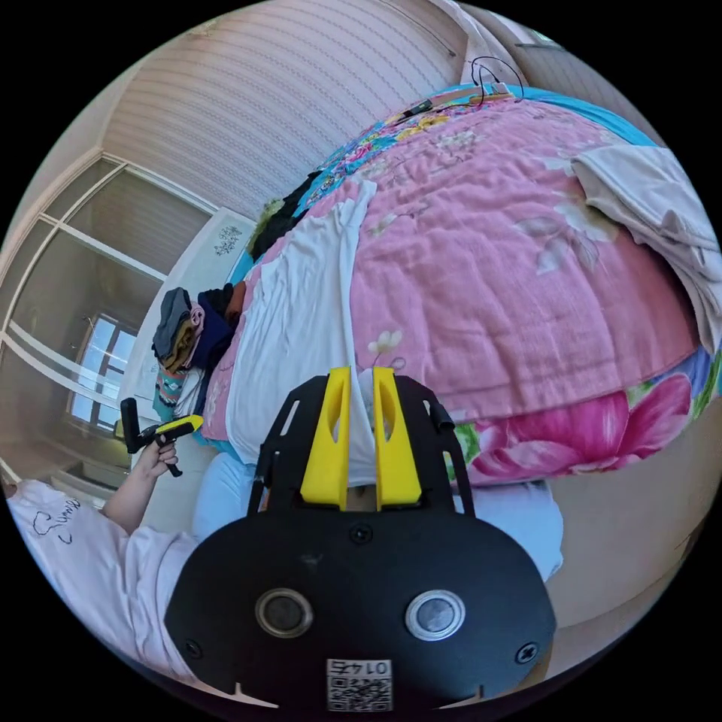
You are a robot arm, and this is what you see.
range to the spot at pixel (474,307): 147 millimeters.
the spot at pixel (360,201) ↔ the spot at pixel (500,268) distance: 350 millimeters.
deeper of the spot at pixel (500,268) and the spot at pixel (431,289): The spot at pixel (431,289).
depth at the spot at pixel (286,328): 367 millimeters.
